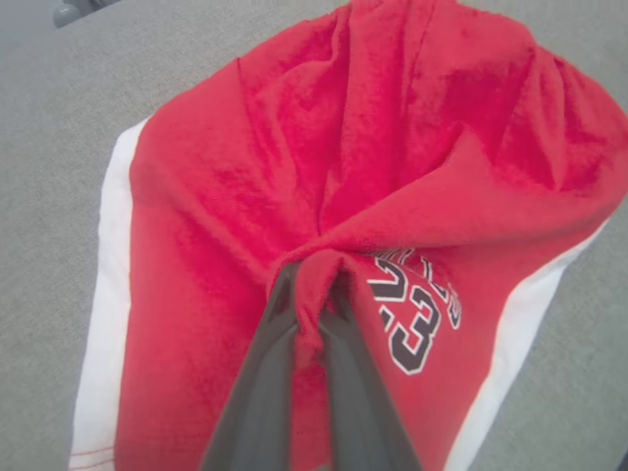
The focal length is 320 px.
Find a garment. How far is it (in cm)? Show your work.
Pixel: (398, 152)
Edge pixels: (100, 235), (594, 235)
Span in the image = 594 - 100 = 494 px
Real span ≈ 25.7 cm
Depth = focal length · real span / span in the image = 320 · 25.7 / 494 = 16.6 cm
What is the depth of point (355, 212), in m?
0.17
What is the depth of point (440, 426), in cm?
13.2
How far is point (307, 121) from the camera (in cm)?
17.8
